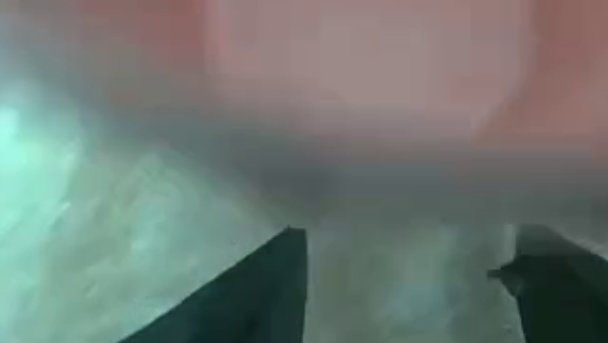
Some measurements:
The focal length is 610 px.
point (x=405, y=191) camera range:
4.7 inches
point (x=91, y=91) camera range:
4.9 inches
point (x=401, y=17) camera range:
4.9 inches
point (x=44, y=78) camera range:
5.0 inches
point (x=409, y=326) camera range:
4.5 inches
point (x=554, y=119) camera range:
4.7 inches
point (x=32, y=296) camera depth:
4.7 inches
